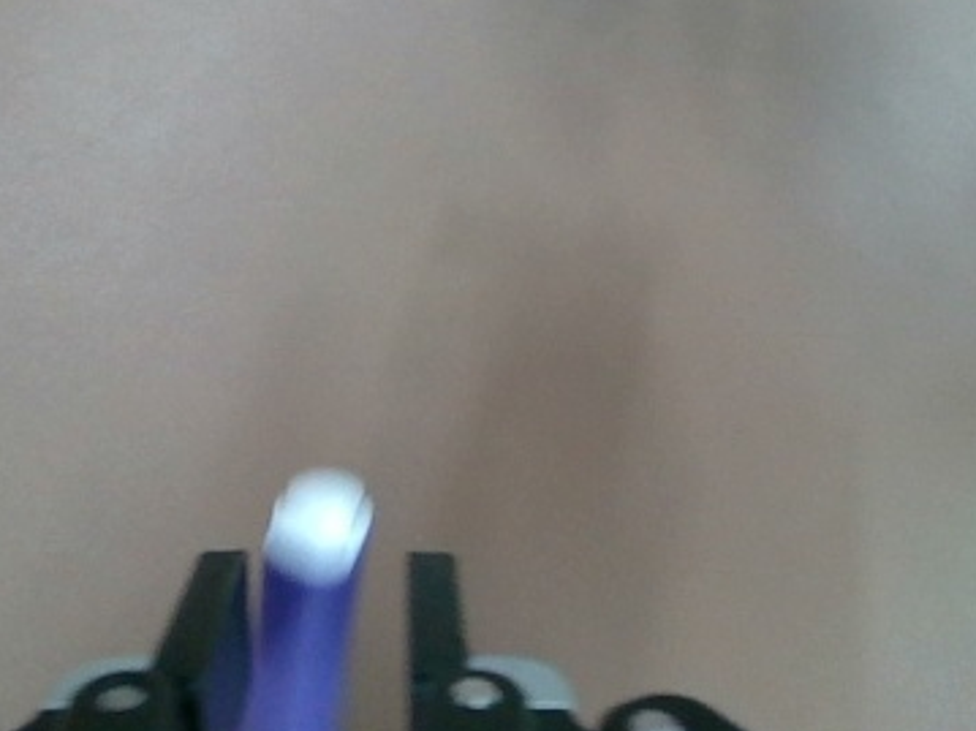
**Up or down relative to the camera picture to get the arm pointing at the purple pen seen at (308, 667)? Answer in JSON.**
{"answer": "down"}

